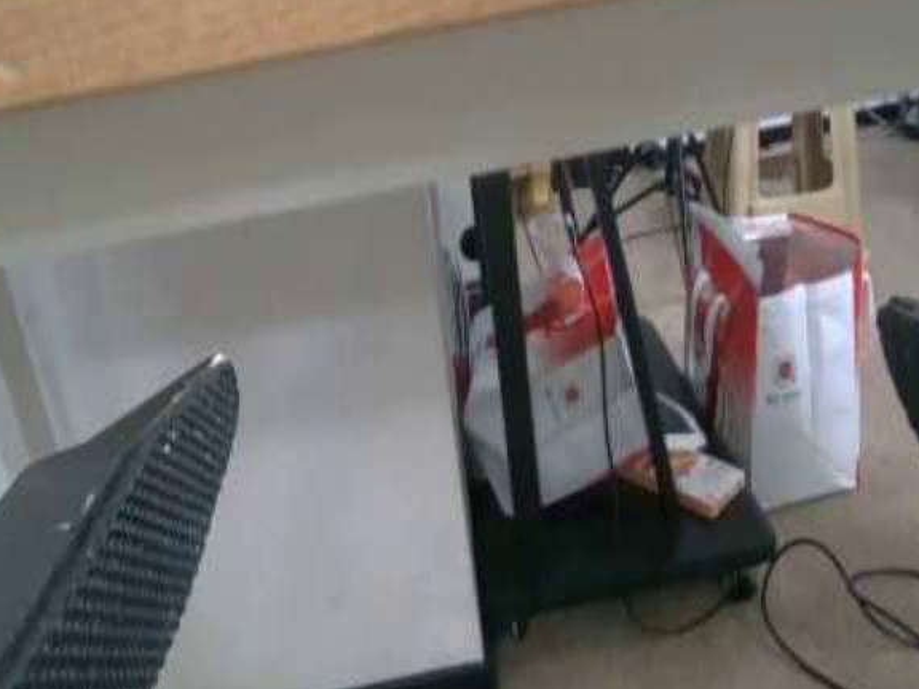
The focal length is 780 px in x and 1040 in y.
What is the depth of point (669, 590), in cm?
113.0
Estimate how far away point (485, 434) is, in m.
1.132
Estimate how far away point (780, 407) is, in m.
1.188
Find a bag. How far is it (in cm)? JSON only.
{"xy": [777, 283], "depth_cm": 118.8}
